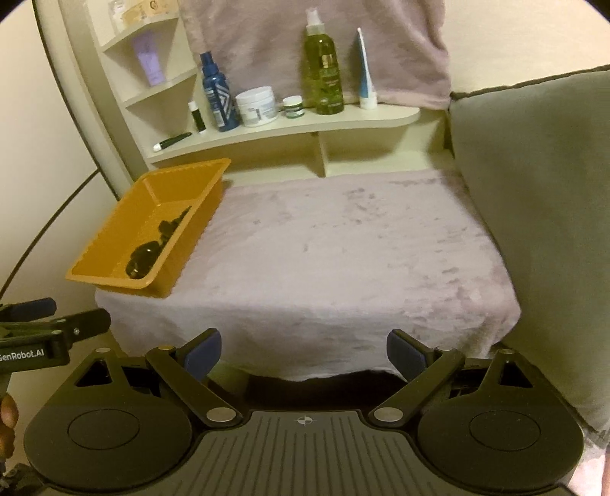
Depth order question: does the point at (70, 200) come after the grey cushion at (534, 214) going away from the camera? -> yes
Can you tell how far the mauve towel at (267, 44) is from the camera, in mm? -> Its depth is about 362 millimetres.
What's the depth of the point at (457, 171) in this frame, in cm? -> It's about 39.6 centimetres away.
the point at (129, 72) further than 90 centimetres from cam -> no
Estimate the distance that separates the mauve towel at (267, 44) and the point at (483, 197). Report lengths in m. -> My estimate is 0.397 metres.
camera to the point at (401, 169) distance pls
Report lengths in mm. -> Roughly 439 millimetres.
